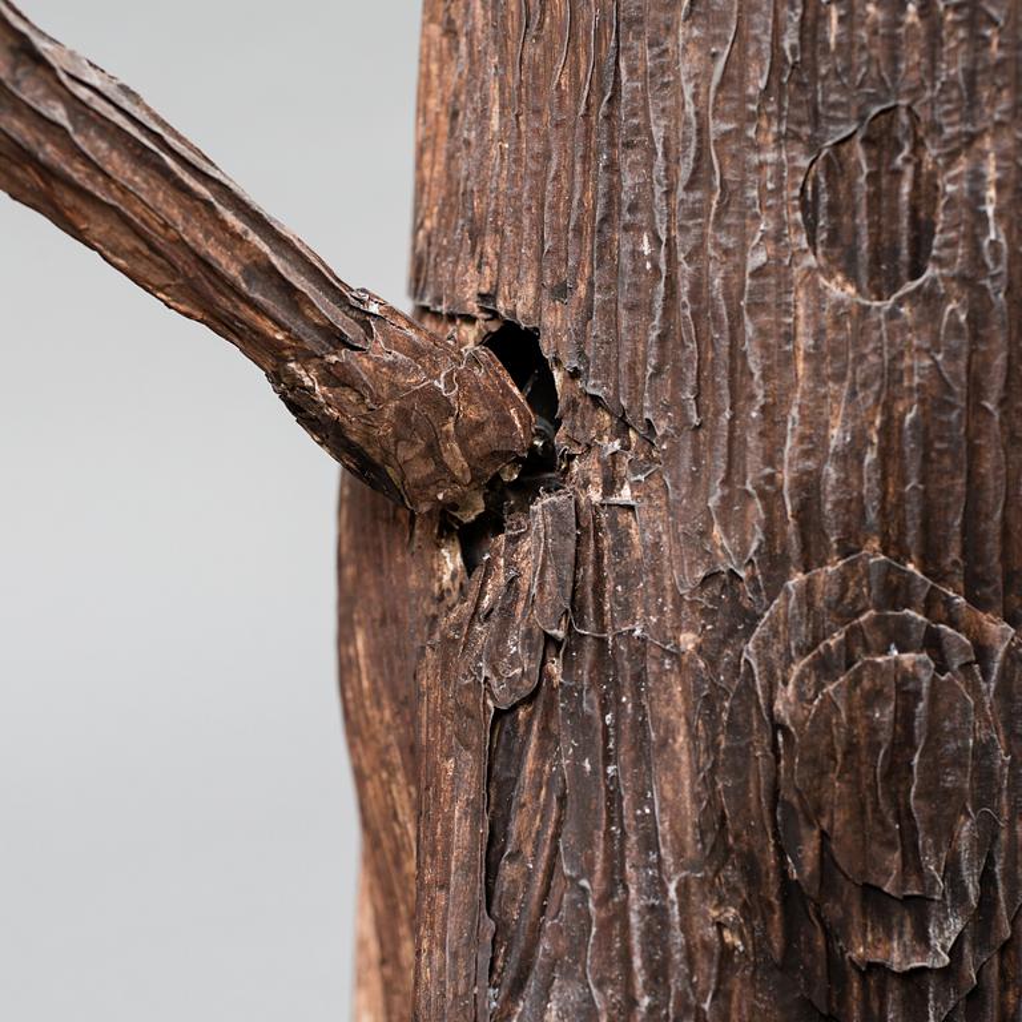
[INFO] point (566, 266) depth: 38.6cm
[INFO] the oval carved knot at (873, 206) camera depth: 35.9cm
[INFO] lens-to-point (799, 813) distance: 36.2cm
